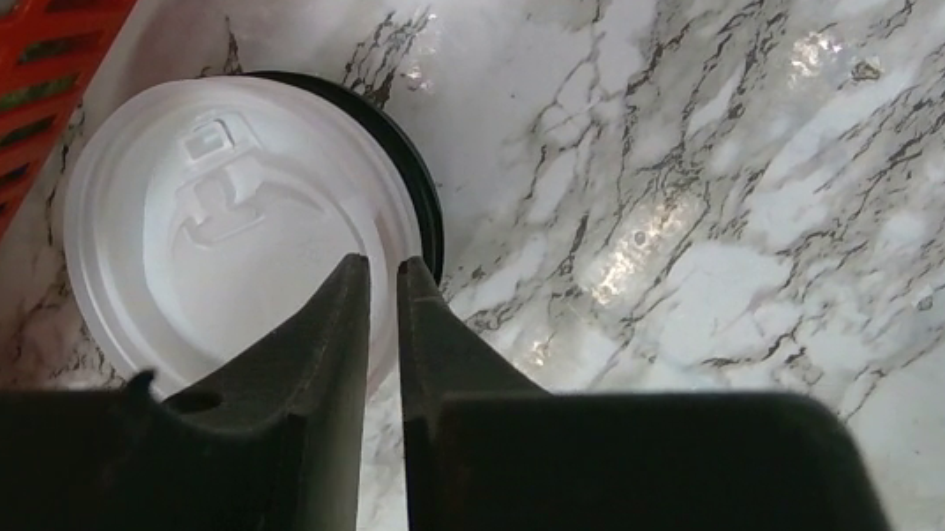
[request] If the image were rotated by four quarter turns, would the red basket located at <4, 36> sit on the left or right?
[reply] Left.
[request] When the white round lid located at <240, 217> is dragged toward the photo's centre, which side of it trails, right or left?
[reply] Left.
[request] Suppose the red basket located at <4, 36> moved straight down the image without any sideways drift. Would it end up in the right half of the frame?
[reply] No.
